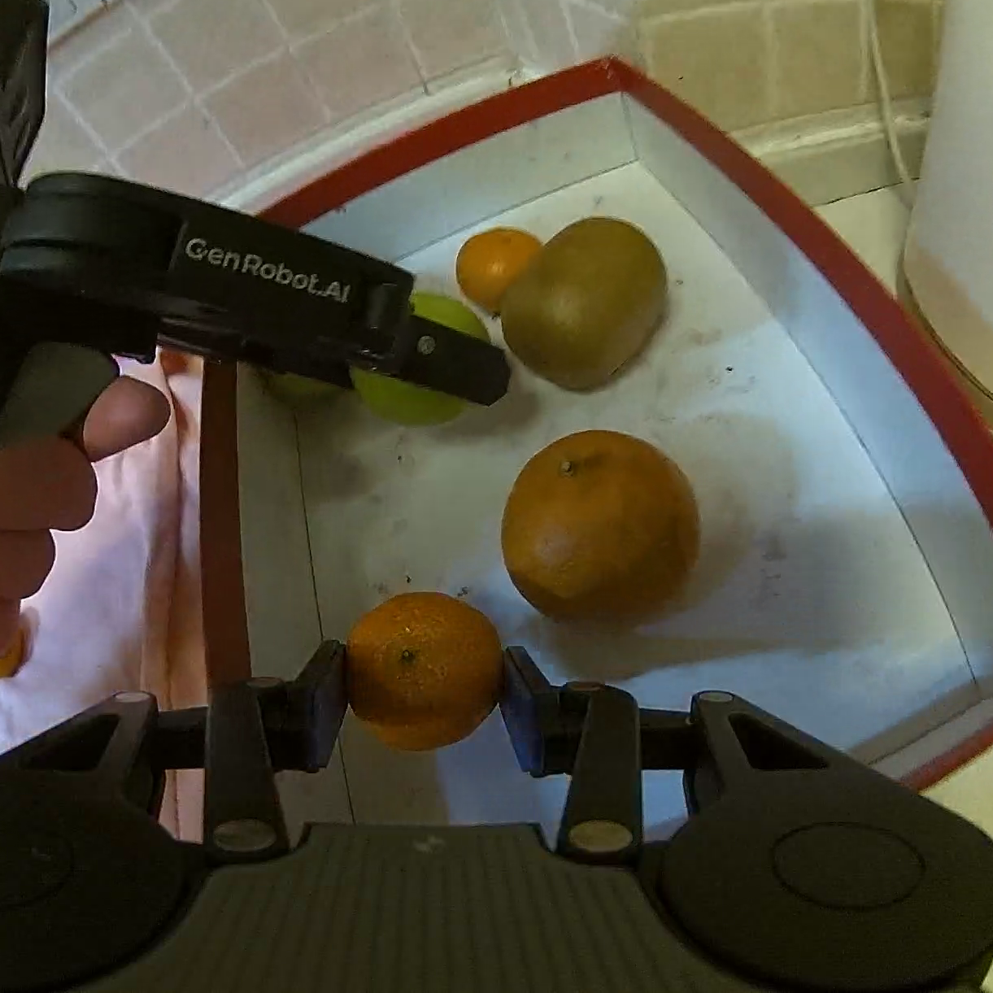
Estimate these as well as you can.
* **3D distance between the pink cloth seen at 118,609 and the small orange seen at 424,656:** 22.2 cm
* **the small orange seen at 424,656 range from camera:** 12.1 cm
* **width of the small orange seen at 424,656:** 3.3 cm
